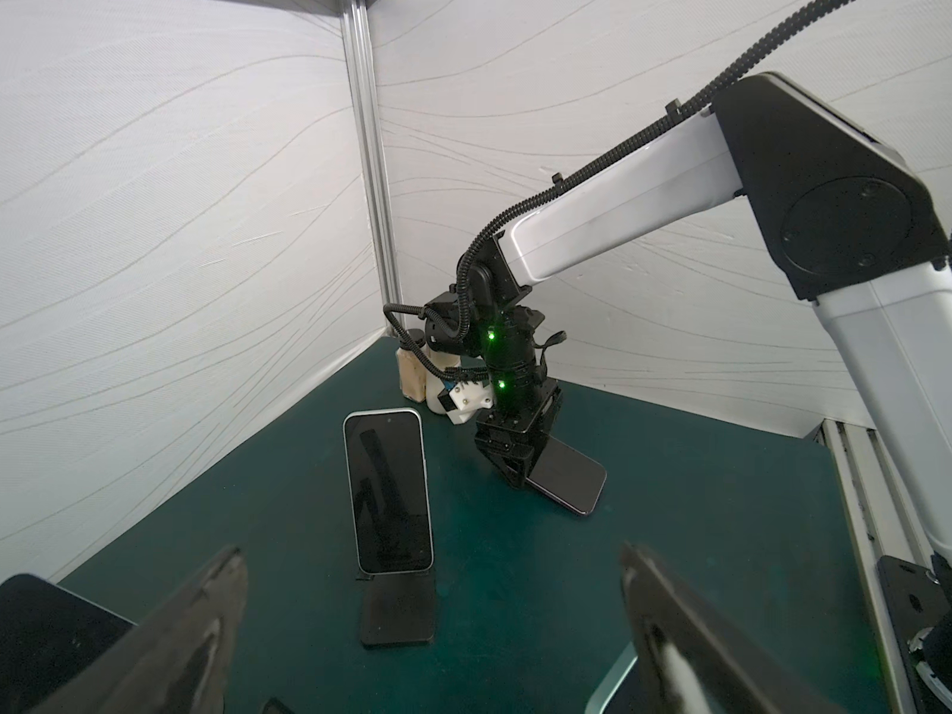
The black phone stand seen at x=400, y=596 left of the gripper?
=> Yes
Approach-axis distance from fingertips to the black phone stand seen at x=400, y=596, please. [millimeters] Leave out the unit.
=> 188
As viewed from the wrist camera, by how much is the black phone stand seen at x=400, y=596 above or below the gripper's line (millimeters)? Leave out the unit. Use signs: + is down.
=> 302
